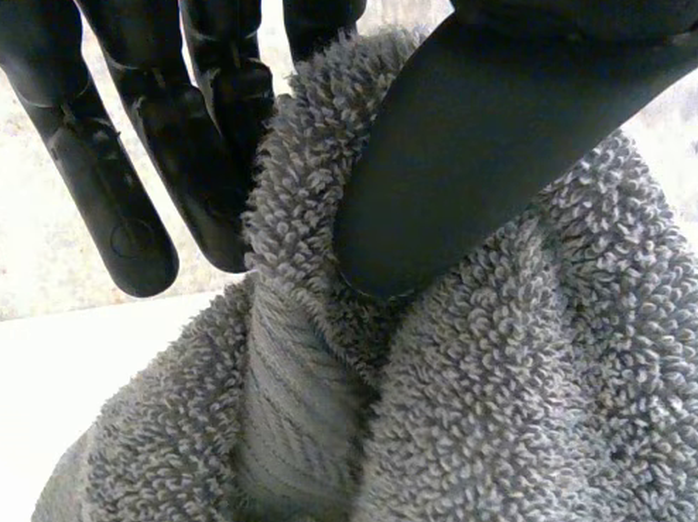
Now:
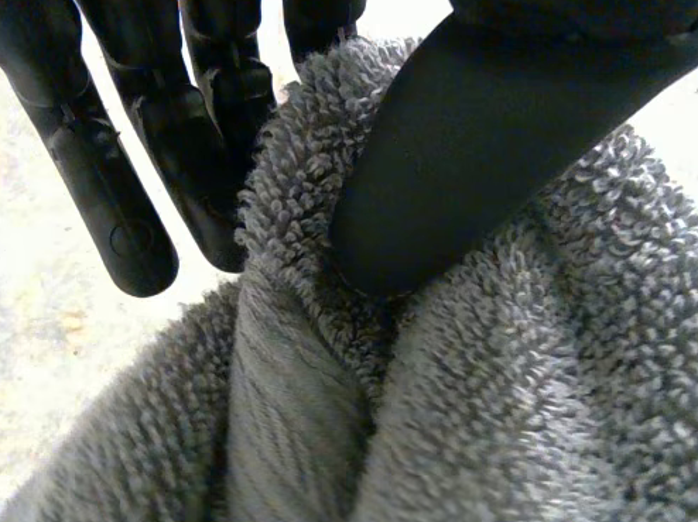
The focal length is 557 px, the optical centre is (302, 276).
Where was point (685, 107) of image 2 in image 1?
out of view
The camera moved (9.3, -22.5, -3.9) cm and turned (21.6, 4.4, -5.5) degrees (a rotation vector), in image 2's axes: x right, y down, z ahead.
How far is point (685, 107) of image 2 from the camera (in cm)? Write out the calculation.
Same point in image 1: out of view, so can't triangulate
Depth by eye ~ 76.7 cm
